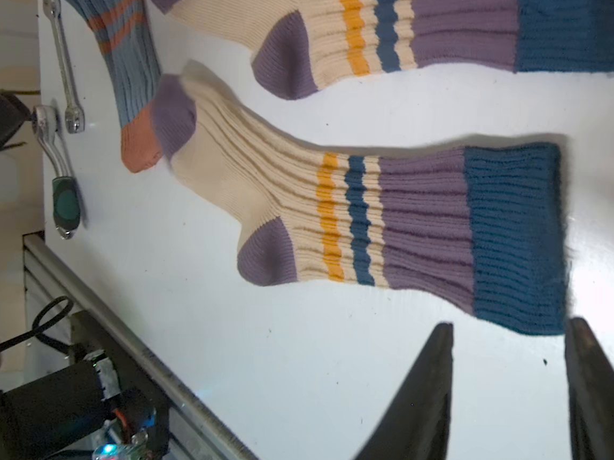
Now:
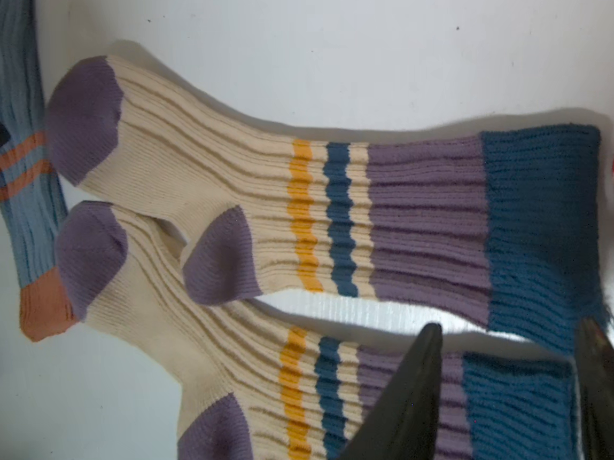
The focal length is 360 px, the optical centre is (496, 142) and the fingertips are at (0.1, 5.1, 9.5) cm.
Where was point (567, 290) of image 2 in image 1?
[589, 9]
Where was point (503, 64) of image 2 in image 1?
out of view
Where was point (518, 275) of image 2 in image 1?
[544, 8]
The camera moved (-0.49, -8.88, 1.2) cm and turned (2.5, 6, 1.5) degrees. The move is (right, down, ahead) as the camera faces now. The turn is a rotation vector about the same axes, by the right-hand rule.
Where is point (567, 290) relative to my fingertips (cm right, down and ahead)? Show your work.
In image 1: (589, 9)
Lens distortion: small
Without the rotation = (589, 9) rotated by (-2.5, -6, -1.5) degrees = (545, 27)
Parallax in y = 27 − 290 = -263 px
Pixels from centre = 27 − 142 = -115 px
Depth = (focal length × move down − pixels from centre × move ahead) / parallax = (360 × (-8.88) − (-115) × 1.2) / (-263) = (-3196.8 − (-138)) / (-263) = -3058.8 / (-263) = 11.6 cm
Right of the camera ≈ 2.3 cm
Down from the camera ≈ 4.4 cm
From the fingertips = (right, down, depth) − fingertips = (2.3, 4.4, 11.6) − (0.1, 5.1, 9.5) = (2.2, -0.7, 2.1) cm
Between the fingers? no
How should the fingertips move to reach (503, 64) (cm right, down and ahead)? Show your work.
In image 1: out of view, so can't triangulate
Depth ≈ 13.2 cm
Right of the camera ≈ 0.2 cm
Down from the camera ≈ -2.7 cm
From the fingertips = (right, down, depth) − fingertips = (0.2, -2.7, 13.2) − (0.1, 5.1, 9.5) = (0.1, -7.8, 3.7) cm
Between the fingers? no
